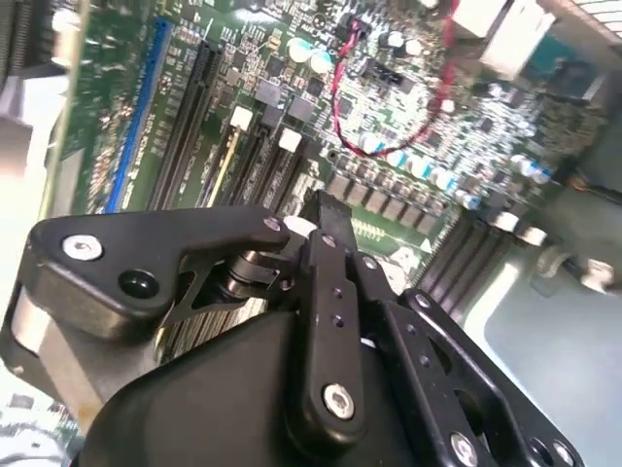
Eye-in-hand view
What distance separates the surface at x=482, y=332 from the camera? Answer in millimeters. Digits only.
227
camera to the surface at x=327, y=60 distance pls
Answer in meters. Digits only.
0.149
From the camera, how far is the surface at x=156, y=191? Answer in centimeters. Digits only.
16.9
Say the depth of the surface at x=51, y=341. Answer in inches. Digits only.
2.5
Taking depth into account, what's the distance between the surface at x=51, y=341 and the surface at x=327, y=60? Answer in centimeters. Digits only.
13.0
